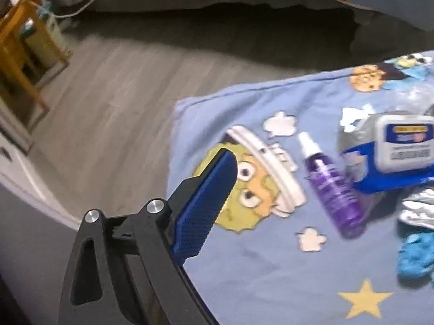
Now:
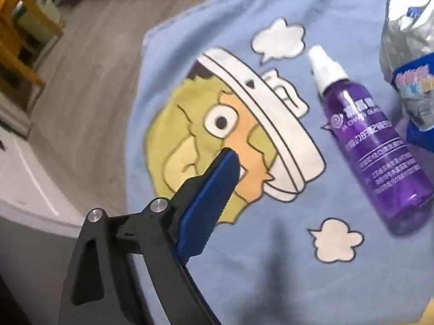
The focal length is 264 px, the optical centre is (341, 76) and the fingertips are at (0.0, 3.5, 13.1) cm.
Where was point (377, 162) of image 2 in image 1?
[333, 197]
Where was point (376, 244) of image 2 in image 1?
[334, 243]
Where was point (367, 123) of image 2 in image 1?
[329, 176]
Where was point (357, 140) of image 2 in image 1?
[323, 185]
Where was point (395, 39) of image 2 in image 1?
[344, 135]
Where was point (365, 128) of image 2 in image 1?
[328, 179]
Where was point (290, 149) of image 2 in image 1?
[287, 189]
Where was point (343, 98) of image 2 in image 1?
[317, 163]
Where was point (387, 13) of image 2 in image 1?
[341, 122]
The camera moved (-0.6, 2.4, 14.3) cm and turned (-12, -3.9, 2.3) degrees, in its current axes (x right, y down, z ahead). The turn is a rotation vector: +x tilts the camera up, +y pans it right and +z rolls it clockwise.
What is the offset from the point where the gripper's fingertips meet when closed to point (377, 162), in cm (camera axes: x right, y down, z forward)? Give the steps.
In image 1: (333, 197)
Lens distortion: too large to triangulate
Depth ≈ 13.9 cm
Right of the camera ≈ 2.0 cm
Down from the camera ≈ 4.8 cm
Offset = (right, down, depth) - fingertips = (2.0, 4.8, 13.9) - (0.0, 3.5, 13.1) = (2.0, 1.3, 0.8) cm
Is that point where the fingertips would close? maybe
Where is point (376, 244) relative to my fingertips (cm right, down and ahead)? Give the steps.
In image 1: (334, 243)
Lens distortion: too large to triangulate
Depth ≈ 13.6 cm
Right of the camera ≈ 2.1 cm
Down from the camera ≈ 10.2 cm
Offset = (right, down, depth) - fingertips = (2.1, 10.2, 13.6) - (0.0, 3.5, 13.1) = (2.1, 6.7, 0.5) cm
Is that point where the fingertips would close? no
